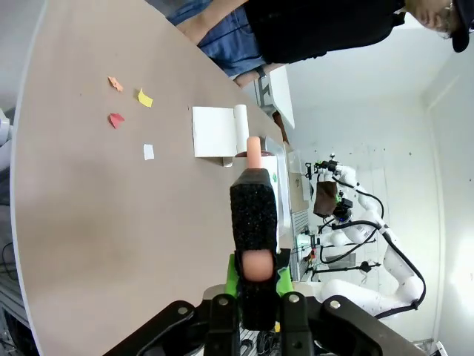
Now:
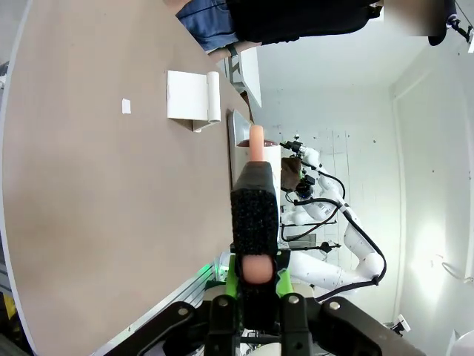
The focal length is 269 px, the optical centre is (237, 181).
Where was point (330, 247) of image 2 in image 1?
[370, 266]
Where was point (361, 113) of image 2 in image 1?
[395, 125]
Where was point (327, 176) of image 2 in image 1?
[365, 194]
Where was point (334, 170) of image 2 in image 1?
[372, 188]
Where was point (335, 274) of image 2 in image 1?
[374, 299]
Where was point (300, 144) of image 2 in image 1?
[336, 163]
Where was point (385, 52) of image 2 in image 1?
[413, 60]
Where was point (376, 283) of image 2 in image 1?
[415, 308]
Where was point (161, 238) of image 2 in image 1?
[193, 282]
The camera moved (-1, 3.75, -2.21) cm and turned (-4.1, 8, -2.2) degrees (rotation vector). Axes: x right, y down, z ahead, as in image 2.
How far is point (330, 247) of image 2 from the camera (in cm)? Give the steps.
In image 1: (370, 266)
Lens distortion: too large to triangulate
Estimated depth ≈ 267.1 cm
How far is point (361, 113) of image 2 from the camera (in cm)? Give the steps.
In image 1: (395, 125)
Lens distortion: too large to triangulate
Estimated depth ≈ 382.8 cm
